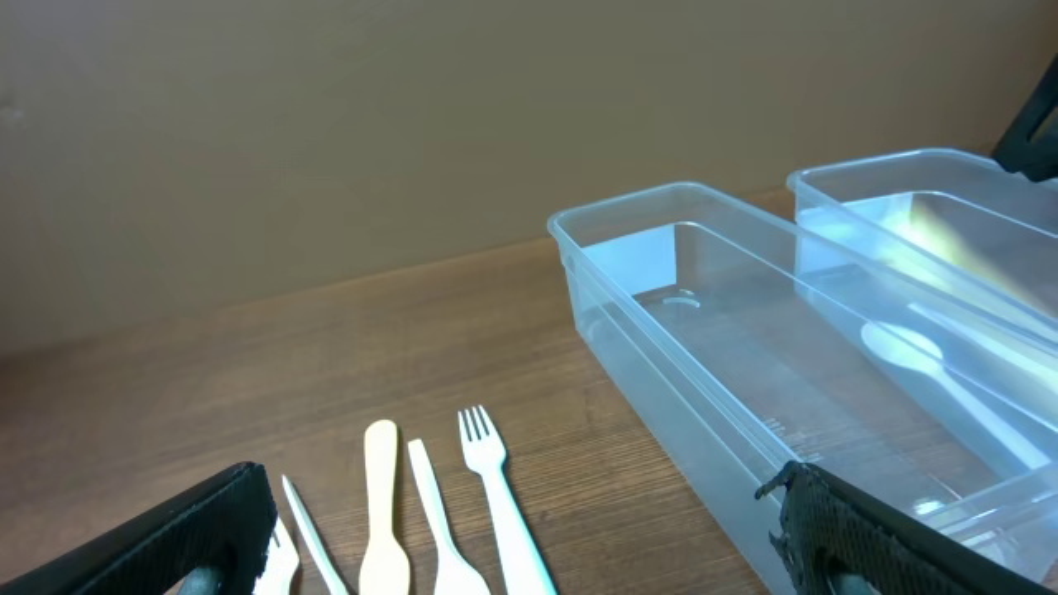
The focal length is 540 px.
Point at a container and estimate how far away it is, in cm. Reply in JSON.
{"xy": [772, 356], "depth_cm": 38.7}
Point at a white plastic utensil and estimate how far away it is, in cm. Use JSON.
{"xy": [453, 569], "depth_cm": 27.8}
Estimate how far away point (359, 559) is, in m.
0.294
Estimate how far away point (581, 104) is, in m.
0.566
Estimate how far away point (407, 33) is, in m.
0.504
